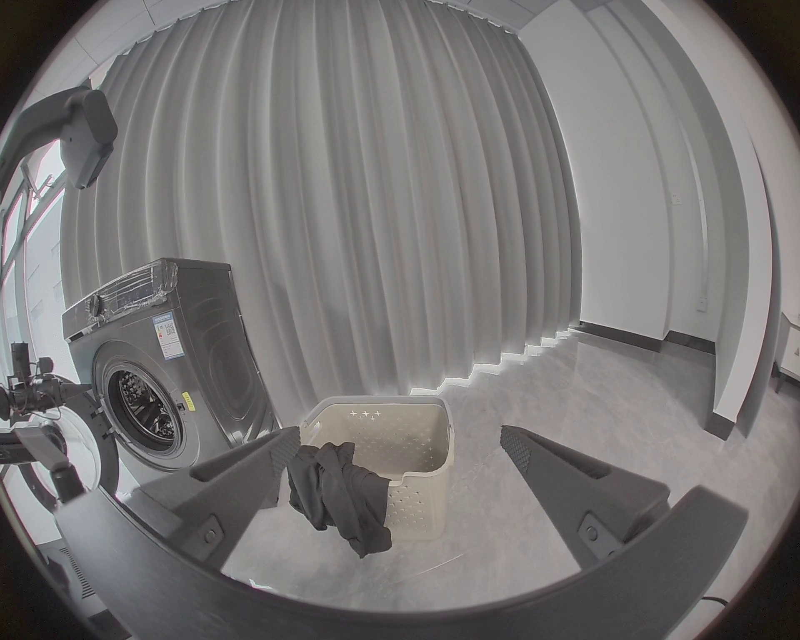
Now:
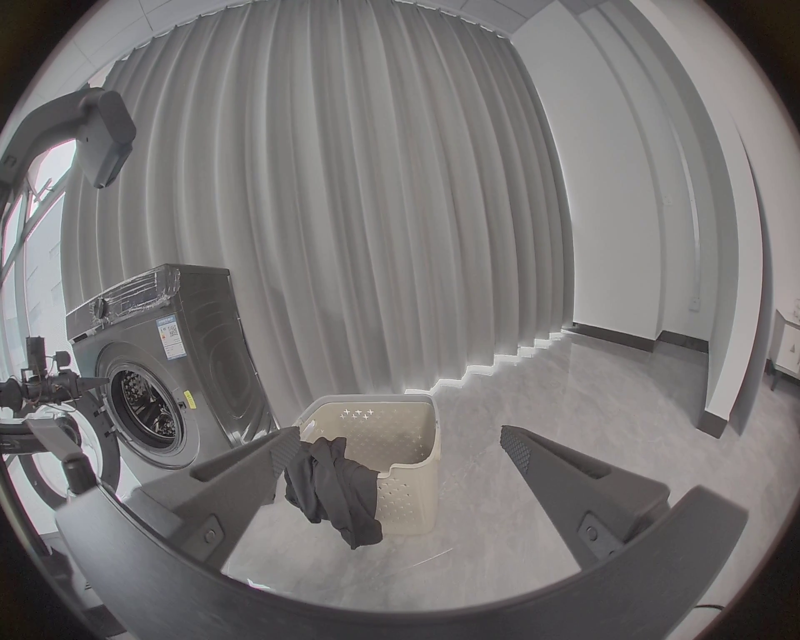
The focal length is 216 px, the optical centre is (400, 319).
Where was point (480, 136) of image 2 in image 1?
[489, 130]
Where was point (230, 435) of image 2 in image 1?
[230, 436]
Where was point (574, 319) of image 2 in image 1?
[581, 318]
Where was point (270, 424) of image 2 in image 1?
[272, 424]
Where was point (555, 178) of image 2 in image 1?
[563, 175]
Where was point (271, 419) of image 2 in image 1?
[273, 419]
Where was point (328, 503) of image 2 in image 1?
[335, 512]
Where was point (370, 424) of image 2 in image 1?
[377, 426]
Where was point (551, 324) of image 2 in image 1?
[558, 323]
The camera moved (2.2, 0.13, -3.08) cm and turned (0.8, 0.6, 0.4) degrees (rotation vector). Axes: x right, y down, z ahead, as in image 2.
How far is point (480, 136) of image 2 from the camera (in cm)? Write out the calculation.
In image 1: (489, 130)
Lens distortion: too large to triangulate
Depth by eye ≈ 100.8 cm
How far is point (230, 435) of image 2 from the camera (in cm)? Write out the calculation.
In image 1: (230, 436)
Lens distortion: too large to triangulate
Depth by eye ≈ 48.2 cm
